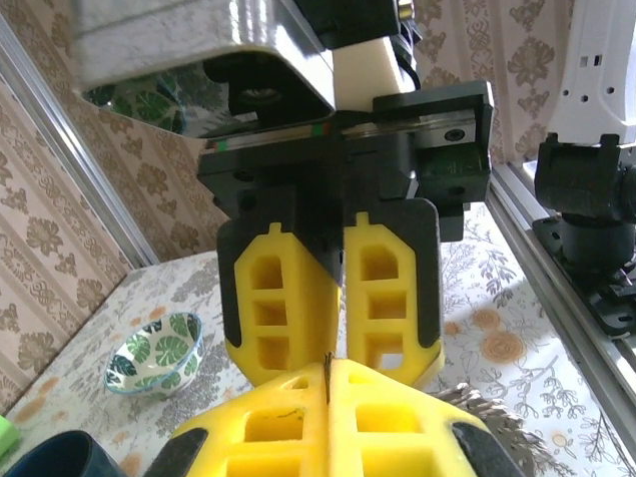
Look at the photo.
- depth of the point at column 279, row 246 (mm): 119
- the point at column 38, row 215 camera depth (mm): 673
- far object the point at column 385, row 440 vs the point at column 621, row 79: point at column 621, row 79
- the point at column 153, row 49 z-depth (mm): 64
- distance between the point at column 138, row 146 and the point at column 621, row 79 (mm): 730
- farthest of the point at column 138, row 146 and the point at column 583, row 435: point at column 138, row 146
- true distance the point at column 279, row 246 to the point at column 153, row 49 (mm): 66
